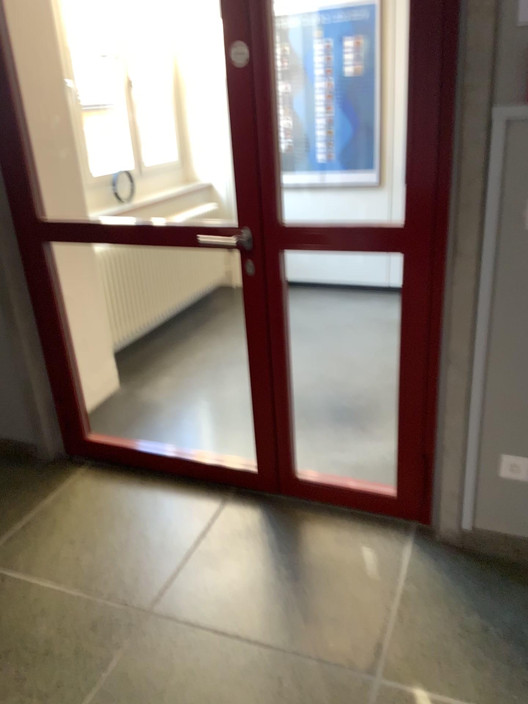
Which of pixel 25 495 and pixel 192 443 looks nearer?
pixel 25 495

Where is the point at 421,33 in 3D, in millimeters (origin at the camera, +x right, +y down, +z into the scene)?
(413, -842, 1559)

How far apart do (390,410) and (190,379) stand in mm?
1170

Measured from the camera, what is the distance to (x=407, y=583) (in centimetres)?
191

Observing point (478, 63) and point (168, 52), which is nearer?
point (478, 63)

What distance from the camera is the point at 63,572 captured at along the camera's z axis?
2.06m

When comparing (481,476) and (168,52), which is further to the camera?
(168,52)

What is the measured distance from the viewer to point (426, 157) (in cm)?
169

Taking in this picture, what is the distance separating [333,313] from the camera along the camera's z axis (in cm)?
429

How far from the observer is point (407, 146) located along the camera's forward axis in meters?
1.69

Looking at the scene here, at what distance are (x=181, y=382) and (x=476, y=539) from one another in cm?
187

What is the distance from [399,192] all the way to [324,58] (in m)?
2.90

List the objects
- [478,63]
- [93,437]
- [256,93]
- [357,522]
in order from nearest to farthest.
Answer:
[478,63] < [256,93] < [357,522] < [93,437]

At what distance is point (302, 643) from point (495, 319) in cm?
111

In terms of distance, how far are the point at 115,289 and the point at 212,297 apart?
4.20ft

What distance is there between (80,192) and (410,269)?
195 cm

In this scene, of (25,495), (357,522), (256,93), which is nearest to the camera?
(256,93)

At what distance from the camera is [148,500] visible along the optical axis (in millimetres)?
2400

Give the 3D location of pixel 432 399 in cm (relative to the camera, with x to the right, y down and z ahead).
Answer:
(56, 16, 198)

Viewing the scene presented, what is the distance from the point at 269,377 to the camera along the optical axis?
2.18 m

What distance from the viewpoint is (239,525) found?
2.22 meters

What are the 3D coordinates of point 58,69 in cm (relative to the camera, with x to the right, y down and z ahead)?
(-97, -131, 274)

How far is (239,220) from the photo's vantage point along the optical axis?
198 cm
